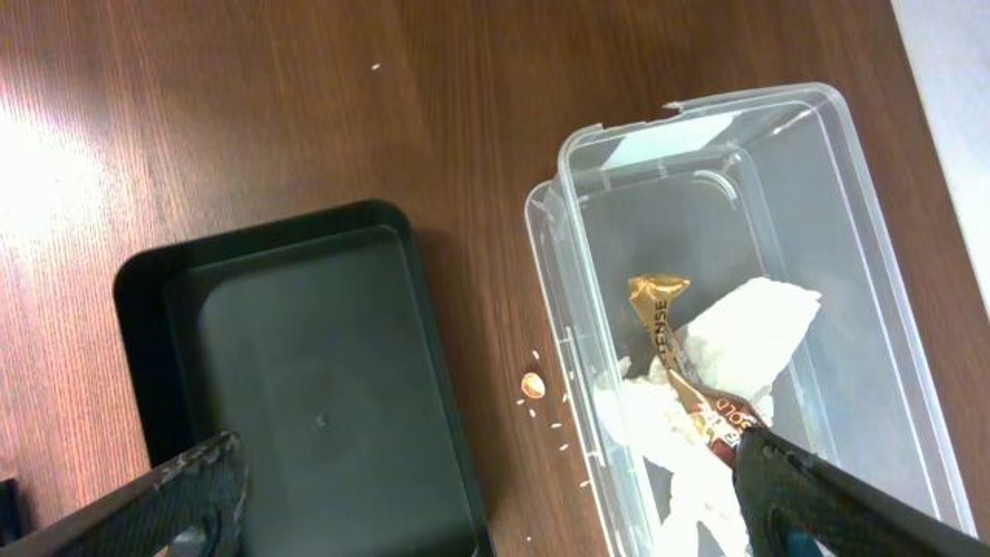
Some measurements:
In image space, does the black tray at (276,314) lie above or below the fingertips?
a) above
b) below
a)
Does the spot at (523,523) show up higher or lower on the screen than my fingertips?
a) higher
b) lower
b)
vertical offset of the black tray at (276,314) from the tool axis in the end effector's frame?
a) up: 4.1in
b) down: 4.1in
b)
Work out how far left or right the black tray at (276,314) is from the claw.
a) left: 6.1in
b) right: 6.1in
a)
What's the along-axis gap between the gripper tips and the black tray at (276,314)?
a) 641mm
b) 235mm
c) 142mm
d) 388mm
b)
